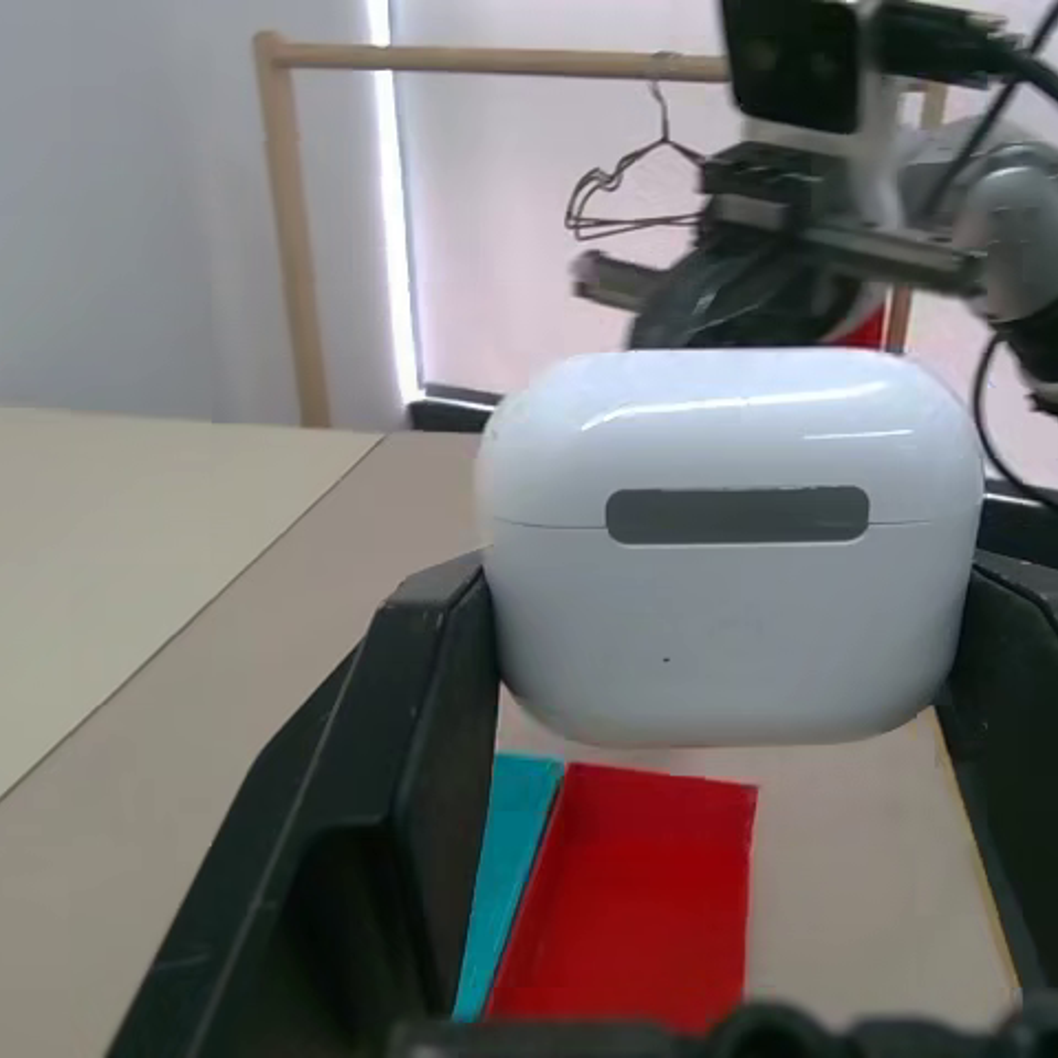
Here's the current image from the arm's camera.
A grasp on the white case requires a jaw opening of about 48 millimeters.
